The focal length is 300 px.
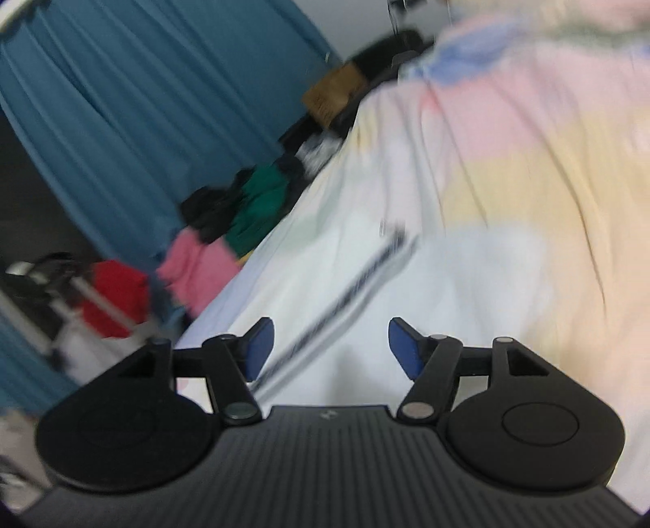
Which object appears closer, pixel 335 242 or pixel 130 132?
pixel 335 242

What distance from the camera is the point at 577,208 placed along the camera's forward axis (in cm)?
17.5

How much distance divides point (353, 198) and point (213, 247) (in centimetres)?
80.5

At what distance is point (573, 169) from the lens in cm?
19.2

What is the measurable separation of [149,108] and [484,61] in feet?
4.29

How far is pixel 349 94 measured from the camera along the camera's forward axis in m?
1.10

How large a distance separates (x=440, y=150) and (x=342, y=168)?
15.6cm

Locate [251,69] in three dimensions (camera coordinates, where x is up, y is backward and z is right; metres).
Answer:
(0.901, -1.210, -0.387)

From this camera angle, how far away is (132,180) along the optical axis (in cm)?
111.0

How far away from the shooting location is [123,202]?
1104mm

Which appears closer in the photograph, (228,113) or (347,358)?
(347,358)

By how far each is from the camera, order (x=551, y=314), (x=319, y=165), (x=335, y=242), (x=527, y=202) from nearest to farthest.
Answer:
(x=551, y=314) < (x=527, y=202) < (x=335, y=242) < (x=319, y=165)

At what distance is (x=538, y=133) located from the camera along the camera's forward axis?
241 millimetres

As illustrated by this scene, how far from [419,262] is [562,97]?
0.921 feet

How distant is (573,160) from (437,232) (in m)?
0.15

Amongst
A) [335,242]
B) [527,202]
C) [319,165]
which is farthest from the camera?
[319,165]

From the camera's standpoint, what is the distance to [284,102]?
1324mm

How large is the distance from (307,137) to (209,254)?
2.409ft

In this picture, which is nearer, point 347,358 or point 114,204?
point 347,358

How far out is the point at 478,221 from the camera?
0.23 meters

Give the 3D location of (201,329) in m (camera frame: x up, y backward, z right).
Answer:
(-0.097, -0.381, -0.179)

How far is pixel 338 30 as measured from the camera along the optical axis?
1227 millimetres

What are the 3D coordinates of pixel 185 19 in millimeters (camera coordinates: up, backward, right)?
(1143, -981, -705)
